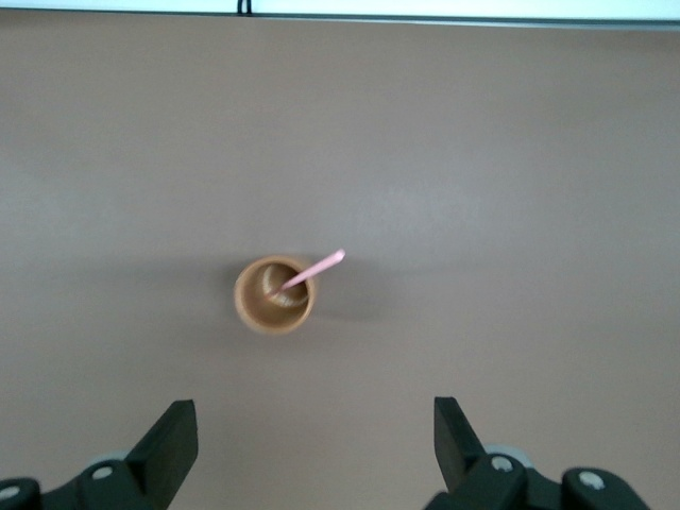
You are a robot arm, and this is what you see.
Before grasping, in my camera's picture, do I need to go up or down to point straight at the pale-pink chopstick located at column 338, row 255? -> up
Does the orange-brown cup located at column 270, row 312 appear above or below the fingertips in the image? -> above
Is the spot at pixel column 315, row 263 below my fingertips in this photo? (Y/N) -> N
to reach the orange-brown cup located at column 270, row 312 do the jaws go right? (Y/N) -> N
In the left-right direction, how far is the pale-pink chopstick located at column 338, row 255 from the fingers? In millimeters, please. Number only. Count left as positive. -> -9
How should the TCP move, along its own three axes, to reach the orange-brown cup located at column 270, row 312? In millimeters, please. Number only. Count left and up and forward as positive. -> [72, -45, 325]
